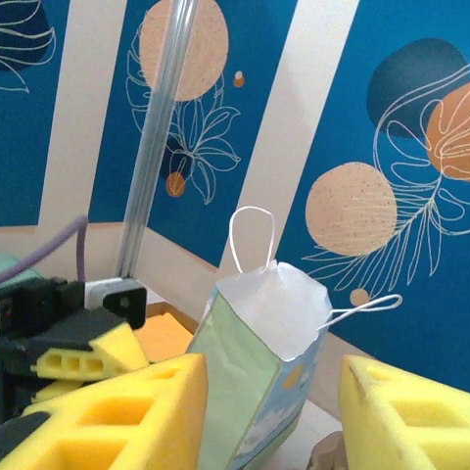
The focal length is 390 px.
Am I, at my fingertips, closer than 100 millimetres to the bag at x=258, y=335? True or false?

False.

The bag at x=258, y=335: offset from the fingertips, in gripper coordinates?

Left: 13 millimetres, down: 173 millimetres, forward: 210 millimetres.

